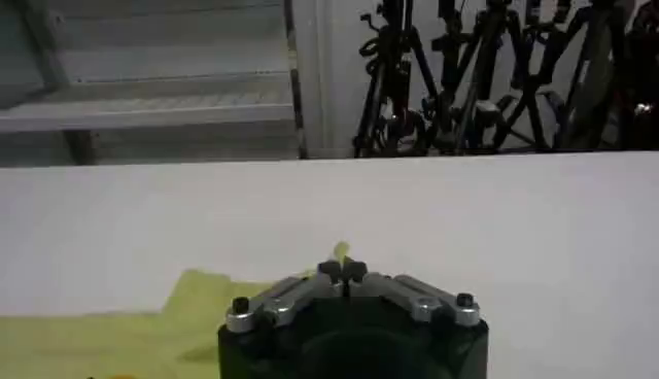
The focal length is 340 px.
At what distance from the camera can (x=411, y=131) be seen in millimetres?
921

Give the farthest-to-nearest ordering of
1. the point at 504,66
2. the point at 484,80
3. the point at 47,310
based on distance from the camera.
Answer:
1. the point at 504,66
2. the point at 484,80
3. the point at 47,310

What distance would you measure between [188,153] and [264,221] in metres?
1.103

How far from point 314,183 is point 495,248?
0.642 feet

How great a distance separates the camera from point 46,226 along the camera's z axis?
0.338m

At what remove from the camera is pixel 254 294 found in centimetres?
24.7

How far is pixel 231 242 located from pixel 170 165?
8.13 inches

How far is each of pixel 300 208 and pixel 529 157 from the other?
0.938ft

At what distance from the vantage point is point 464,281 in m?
0.248

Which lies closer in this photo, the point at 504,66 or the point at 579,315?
the point at 579,315

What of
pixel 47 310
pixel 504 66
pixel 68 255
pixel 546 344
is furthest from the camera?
pixel 504 66

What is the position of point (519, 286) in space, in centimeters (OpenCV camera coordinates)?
(13.2, 6.4, 24.0)

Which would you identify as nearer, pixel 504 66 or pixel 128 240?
pixel 128 240

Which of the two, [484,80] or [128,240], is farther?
[484,80]

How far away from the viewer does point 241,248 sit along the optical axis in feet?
0.962

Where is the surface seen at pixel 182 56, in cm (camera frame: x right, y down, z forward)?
(-51.2, -47.4, 115.0)

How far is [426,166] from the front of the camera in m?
0.404

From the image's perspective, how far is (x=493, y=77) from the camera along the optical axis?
3.576 ft

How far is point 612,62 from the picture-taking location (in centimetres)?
91.3

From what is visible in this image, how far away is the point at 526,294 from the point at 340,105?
1176 mm

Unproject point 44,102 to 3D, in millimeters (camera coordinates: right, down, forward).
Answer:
(-888, -287, 1036)

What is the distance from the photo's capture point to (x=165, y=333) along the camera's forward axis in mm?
222

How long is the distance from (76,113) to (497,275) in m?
1.084
